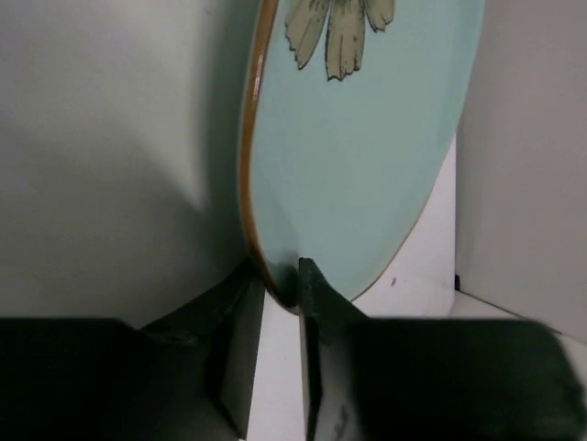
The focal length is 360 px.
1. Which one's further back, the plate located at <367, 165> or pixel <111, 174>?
The plate located at <367, 165>.
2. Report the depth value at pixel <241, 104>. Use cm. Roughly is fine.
Approximately 11cm.
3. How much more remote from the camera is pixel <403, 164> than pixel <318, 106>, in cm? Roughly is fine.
Approximately 8cm.
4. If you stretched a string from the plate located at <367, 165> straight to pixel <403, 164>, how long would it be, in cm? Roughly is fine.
Approximately 5cm.
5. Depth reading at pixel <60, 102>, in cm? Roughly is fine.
Approximately 7cm.
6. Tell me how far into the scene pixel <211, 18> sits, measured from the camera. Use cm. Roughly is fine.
Approximately 9cm.
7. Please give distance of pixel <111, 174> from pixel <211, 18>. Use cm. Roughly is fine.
Approximately 5cm.
